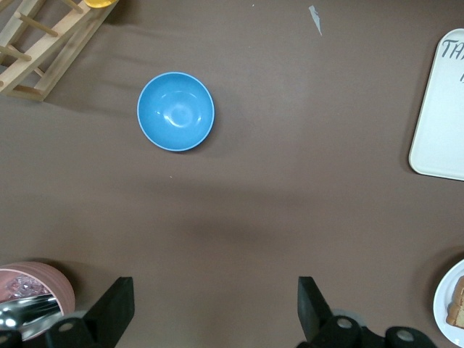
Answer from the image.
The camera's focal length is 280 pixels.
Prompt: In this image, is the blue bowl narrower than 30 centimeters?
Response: Yep.

